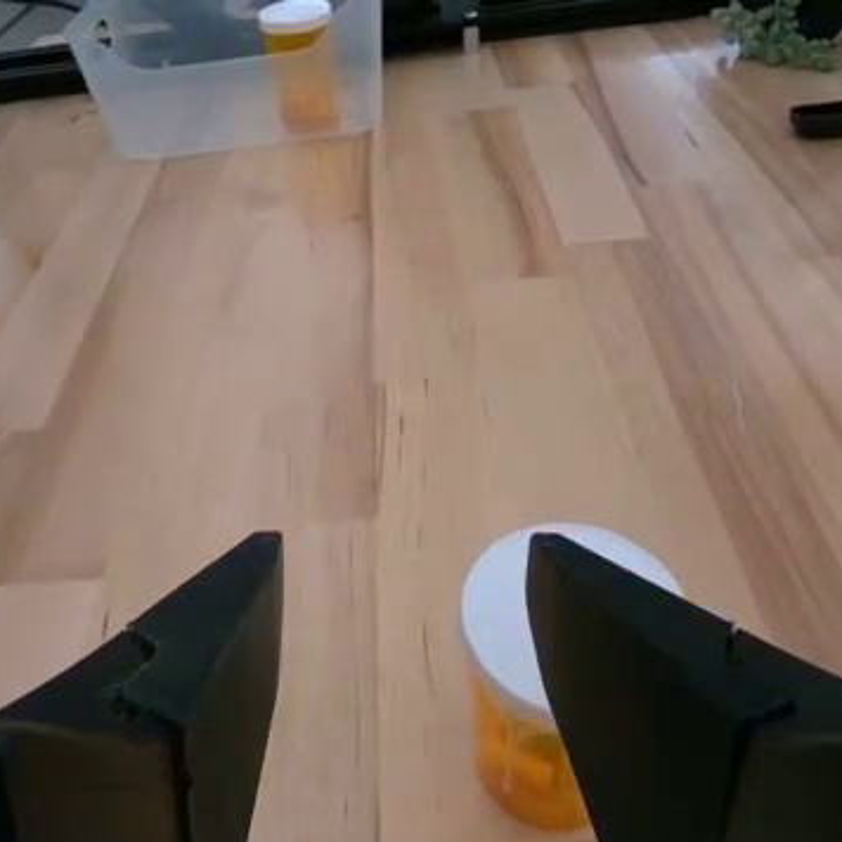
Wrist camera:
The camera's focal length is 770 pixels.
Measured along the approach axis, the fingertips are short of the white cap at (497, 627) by 1.4 in.
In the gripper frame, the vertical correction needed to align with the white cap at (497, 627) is 1.4 in down.
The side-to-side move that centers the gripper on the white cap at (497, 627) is 0.8 in right.
